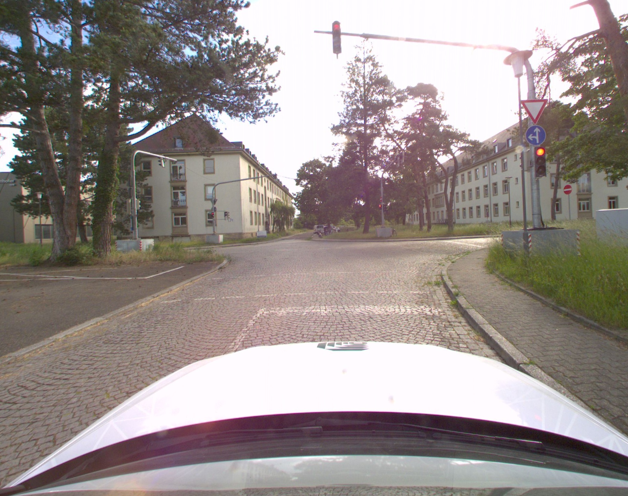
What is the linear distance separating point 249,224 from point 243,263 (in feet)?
107

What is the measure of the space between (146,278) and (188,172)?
35.2 m

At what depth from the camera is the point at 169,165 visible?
42007 millimetres

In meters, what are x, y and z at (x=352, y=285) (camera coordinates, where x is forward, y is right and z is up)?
(7.69, 0.99, -0.92)

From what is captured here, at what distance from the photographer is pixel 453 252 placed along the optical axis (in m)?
15.3

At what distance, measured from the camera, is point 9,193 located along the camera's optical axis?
142 ft

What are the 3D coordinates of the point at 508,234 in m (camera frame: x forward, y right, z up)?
(8.86, 5.93, 0.41)

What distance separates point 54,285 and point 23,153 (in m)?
36.1

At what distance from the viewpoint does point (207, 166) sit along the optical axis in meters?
47.9

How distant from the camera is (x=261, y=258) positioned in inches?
624

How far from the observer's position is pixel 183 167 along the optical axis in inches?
1652

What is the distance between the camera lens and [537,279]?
18.2ft

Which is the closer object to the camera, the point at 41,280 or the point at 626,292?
the point at 626,292

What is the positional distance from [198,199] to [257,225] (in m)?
11.2

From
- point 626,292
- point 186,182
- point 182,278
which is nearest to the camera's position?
point 626,292

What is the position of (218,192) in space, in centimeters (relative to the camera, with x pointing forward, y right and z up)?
(4214, -1277, 748)

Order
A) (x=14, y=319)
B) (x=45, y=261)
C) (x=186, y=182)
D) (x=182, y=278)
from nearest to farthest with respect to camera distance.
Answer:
(x=14, y=319)
(x=182, y=278)
(x=45, y=261)
(x=186, y=182)

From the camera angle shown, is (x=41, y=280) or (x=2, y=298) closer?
(x=2, y=298)

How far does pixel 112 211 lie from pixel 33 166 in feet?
85.0

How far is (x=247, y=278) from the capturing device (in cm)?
981

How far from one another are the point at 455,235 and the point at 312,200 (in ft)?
98.7

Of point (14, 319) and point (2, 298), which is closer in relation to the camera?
point (14, 319)

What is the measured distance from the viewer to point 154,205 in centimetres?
4259
